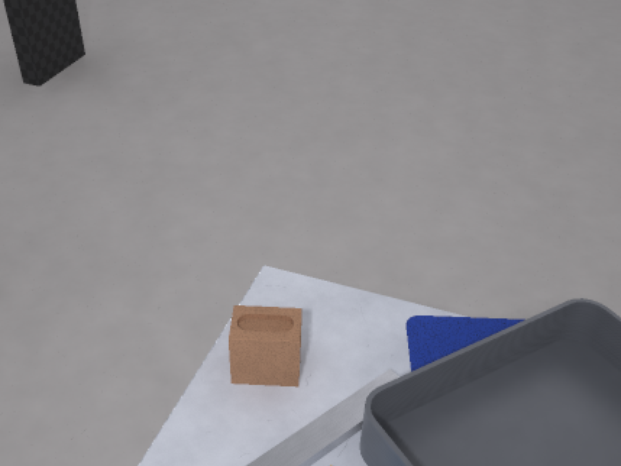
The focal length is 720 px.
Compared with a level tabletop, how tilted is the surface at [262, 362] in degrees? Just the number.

90

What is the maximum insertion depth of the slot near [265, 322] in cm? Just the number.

0.7

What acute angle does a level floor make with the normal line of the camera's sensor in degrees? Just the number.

37

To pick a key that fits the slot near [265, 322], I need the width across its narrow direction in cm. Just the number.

2.4

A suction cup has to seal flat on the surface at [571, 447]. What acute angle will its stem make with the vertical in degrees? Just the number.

0

